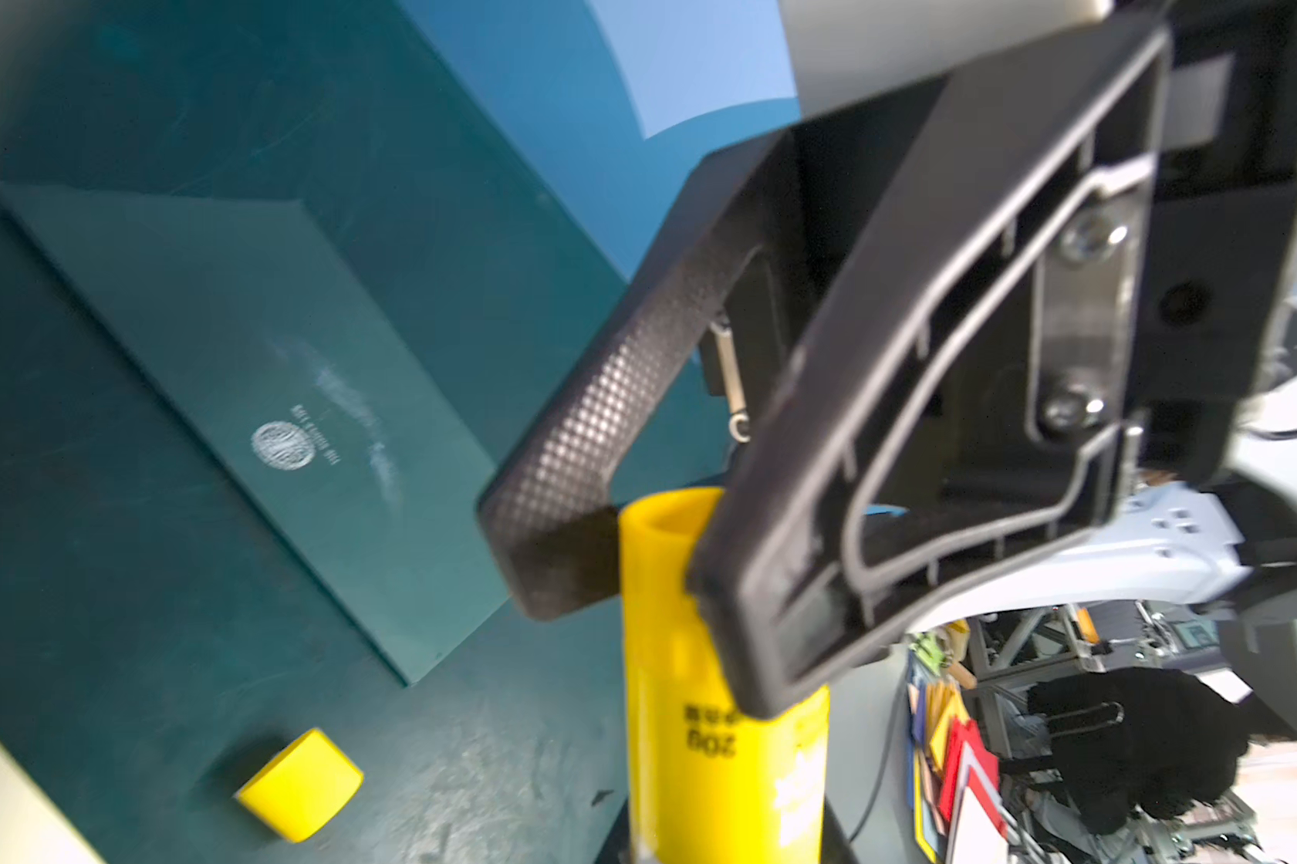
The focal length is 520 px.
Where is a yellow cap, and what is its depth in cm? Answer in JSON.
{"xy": [302, 788], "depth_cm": 17.3}
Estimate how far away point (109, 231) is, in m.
0.202
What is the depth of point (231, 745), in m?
0.177
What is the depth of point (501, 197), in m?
0.394
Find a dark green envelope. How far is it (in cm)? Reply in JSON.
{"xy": [214, 283], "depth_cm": 22.3}
